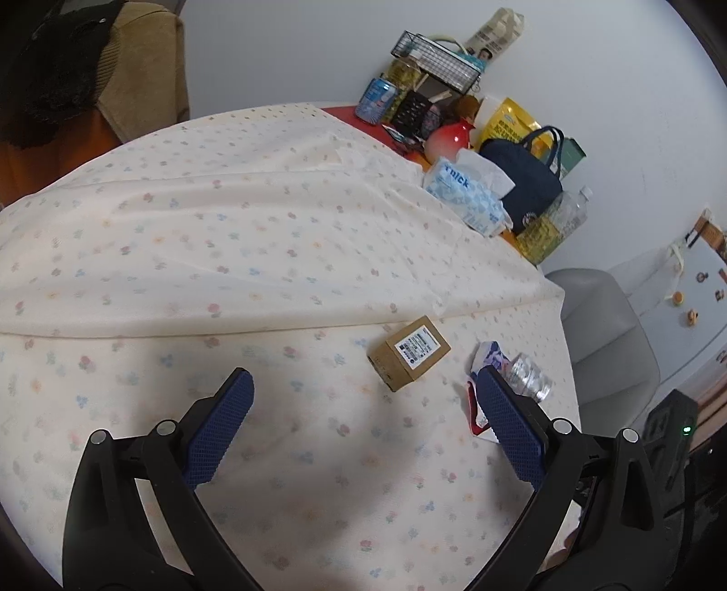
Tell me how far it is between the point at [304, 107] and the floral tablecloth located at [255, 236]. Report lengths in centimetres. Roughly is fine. 38 centimetres
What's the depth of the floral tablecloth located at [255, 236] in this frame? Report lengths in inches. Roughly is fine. 8 inches
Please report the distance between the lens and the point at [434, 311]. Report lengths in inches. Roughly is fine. 9 inches
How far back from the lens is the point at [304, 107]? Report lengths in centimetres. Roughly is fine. 43 centimetres
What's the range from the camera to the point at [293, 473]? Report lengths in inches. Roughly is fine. 5 inches
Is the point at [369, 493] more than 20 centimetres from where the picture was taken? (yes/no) no
